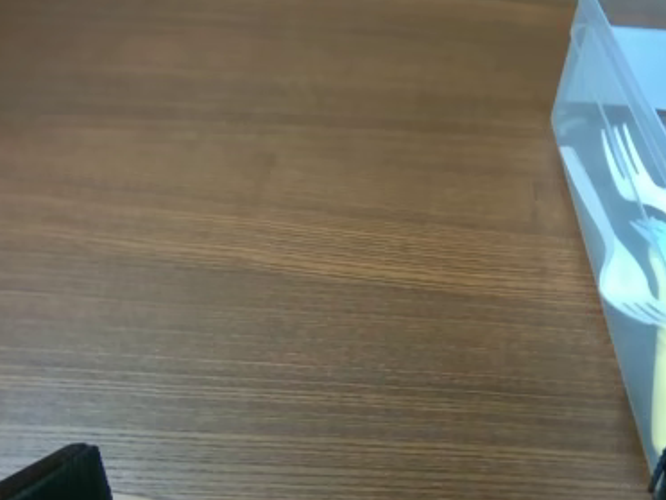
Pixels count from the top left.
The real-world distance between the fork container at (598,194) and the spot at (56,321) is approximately 11 in.
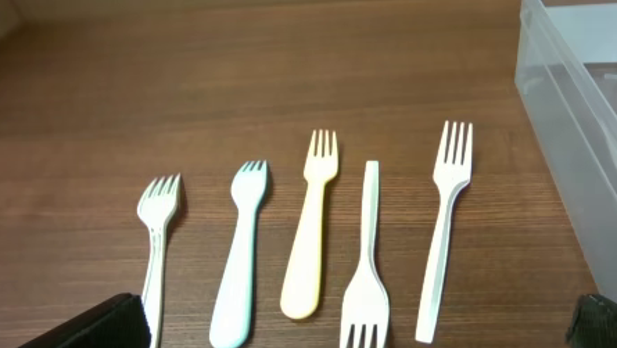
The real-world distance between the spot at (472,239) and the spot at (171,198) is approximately 8 in.
